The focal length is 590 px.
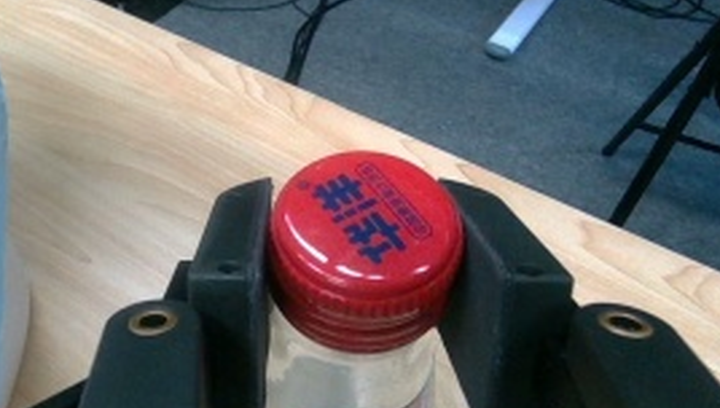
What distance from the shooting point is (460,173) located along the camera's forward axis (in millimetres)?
385

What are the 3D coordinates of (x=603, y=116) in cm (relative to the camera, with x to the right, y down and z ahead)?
(54.3, -19.8, 138.5)

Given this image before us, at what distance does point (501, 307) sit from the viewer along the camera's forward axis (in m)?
0.077

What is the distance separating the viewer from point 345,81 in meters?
1.401

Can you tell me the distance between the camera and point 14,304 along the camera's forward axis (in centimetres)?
26.6

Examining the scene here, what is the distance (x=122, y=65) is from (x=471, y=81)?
1113 mm

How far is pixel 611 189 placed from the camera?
123.8 cm

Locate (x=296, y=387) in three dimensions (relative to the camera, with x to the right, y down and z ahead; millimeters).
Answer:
(-10, 29, 93)

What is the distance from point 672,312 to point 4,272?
1.071 ft

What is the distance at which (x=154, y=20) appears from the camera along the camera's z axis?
150.2 centimetres

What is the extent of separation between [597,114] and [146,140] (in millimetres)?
1225

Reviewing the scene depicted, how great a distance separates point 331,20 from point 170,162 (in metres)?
1.280

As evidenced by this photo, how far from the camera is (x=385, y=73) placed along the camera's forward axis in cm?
143.2

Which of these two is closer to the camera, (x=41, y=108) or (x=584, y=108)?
(x=41, y=108)

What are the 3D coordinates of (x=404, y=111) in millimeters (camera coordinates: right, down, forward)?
(97, -211, 1350)

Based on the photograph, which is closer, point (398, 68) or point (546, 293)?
point (546, 293)

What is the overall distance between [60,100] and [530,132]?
110.4 centimetres

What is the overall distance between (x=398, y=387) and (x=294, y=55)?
56.06 inches

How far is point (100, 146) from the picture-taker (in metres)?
0.373

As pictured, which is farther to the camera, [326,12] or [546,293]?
[326,12]

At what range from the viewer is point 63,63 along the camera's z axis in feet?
1.395

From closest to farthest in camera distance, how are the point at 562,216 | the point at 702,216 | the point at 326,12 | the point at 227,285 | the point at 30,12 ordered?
the point at 227,285, the point at 562,216, the point at 30,12, the point at 702,216, the point at 326,12

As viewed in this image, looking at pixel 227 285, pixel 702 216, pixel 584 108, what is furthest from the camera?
pixel 584 108
